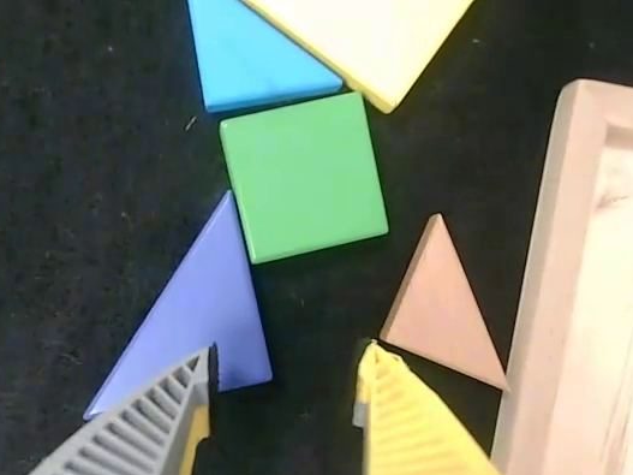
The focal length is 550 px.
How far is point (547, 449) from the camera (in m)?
0.142
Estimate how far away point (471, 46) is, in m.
0.142
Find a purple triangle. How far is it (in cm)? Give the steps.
Pixel: (209, 313)
Endpoints: (154, 303), (271, 379)
Apparent span = sqrt((271 - 154)^2 + (379 - 303)^2) = 140 px
Real span: about 3.4 cm
Depth = focal length * real span / apparent span = 550 * 3.4 / 140 = 13.4 cm
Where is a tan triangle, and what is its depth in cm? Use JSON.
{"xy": [439, 307], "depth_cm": 13.6}
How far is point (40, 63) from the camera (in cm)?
14.0
